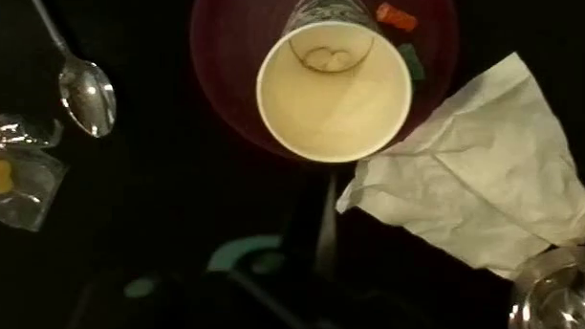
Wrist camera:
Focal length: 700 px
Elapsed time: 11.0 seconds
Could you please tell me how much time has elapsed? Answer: The elapsed time is 11.0 seconds.
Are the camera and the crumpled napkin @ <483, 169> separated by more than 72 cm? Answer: no
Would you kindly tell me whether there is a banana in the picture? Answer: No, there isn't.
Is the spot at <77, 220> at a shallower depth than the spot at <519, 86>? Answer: no
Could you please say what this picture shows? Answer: A dark surface holds a dark reddish plate with a paper cup lying on it, along with a metal spoon, a crumpled white napkin, a clear plastic packet and a shiny clear object at the lower right.
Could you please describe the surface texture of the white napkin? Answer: The napkin looks wrinkled, with visible creases and folds.
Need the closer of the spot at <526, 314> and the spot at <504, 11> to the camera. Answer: the spot at <504, 11>
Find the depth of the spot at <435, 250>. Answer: 59.0 cm
